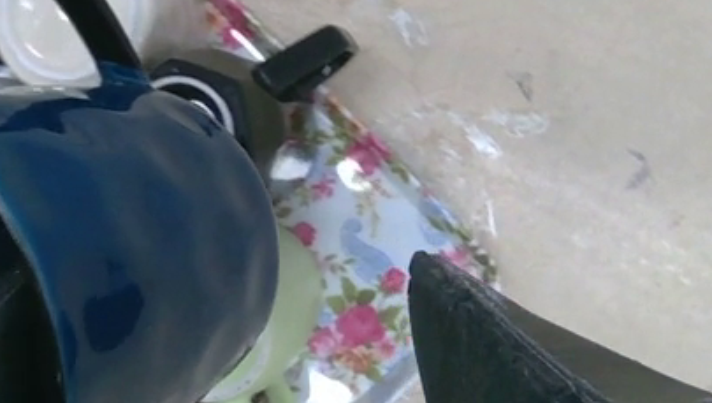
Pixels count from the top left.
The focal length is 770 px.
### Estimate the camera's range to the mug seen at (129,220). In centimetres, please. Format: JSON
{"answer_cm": 13.5}

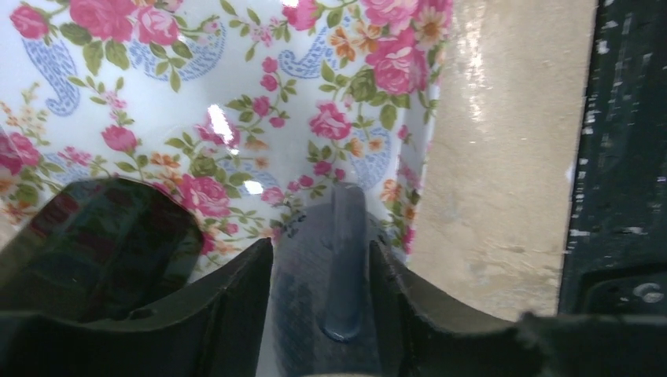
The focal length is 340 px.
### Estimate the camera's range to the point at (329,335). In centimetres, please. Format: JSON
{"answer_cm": 12.9}

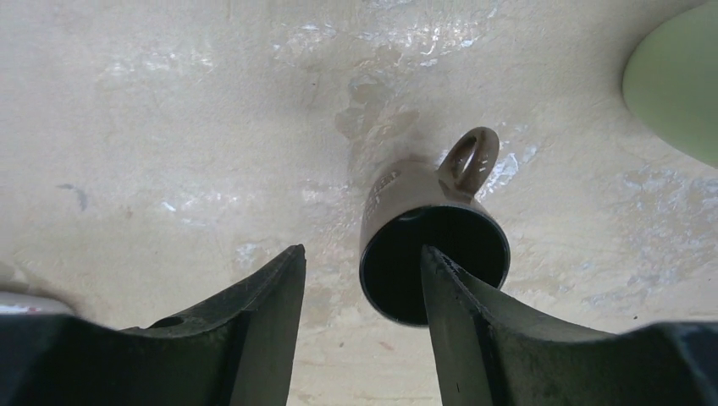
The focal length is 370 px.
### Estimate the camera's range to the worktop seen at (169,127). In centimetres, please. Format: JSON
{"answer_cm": 21.3}

